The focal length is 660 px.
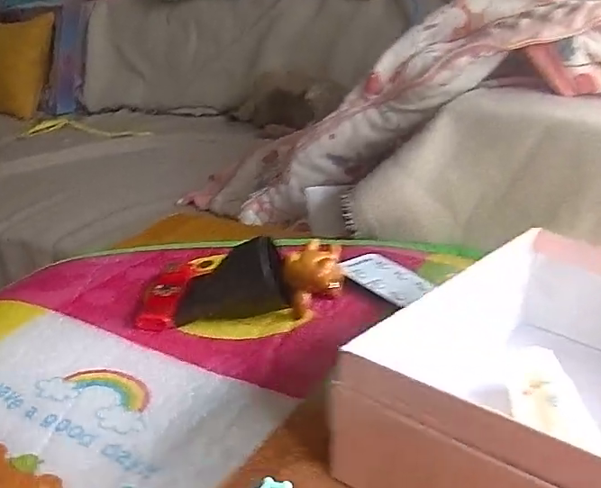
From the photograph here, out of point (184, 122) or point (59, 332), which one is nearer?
point (59, 332)

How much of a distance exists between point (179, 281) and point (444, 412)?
26.3cm

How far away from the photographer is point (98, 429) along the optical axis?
31.7 cm

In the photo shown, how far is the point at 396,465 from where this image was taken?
256 mm

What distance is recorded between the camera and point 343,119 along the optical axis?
24.28 inches

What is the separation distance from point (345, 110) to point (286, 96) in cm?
49.1

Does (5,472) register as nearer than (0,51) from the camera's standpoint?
Yes

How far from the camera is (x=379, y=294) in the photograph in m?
0.458

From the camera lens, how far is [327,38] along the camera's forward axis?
121.7cm

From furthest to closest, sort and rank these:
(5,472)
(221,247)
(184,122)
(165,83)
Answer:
(165,83) → (184,122) → (221,247) → (5,472)

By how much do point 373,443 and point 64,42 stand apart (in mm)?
1518

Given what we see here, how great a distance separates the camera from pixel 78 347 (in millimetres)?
386

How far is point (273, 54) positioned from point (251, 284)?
962 millimetres

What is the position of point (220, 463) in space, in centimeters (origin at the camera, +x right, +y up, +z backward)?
(-3.8, -10.1, -29.9)

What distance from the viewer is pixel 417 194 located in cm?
52.7

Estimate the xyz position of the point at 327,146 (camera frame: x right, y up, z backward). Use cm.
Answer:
(2.4, 9.2, -62.2)

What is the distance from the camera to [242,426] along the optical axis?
0.325m

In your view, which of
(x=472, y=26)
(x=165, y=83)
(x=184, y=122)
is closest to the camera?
(x=472, y=26)

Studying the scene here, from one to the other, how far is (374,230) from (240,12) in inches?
35.53

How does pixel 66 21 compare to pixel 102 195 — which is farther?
pixel 66 21

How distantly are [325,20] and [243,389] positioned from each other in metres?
0.993

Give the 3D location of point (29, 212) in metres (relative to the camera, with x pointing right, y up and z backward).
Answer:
(-0.383, 0.056, -0.901)

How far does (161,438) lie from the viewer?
1.031 ft
